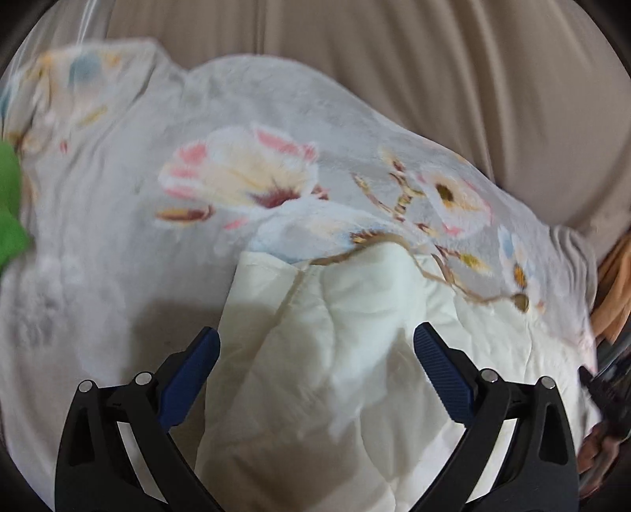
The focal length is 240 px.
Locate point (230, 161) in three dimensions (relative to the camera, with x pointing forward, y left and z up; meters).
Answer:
(0.251, 0.096, 0.108)

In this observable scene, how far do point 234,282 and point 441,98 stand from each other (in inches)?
19.66

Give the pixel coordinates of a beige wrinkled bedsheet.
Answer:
[434, 59]

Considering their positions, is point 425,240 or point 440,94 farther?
point 440,94

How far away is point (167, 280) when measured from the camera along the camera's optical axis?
15.5cm

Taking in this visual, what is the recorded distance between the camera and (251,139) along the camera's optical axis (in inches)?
10.90

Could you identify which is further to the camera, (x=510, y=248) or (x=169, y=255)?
(x=510, y=248)

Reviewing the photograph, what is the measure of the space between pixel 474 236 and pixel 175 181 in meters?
0.420

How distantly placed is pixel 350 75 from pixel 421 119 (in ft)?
0.578

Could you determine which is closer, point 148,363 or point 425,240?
point 148,363

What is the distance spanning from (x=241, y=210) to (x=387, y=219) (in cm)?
17.2

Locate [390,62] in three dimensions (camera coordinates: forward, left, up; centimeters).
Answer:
(33.3, -14.3, 36.6)

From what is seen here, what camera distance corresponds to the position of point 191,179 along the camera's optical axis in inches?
8.82

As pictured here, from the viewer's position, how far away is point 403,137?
0.427 metres

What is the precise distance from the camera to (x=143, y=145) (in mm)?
225

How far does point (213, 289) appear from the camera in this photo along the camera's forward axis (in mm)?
163

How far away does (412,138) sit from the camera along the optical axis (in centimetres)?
43.5

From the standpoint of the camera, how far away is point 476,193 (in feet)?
1.229
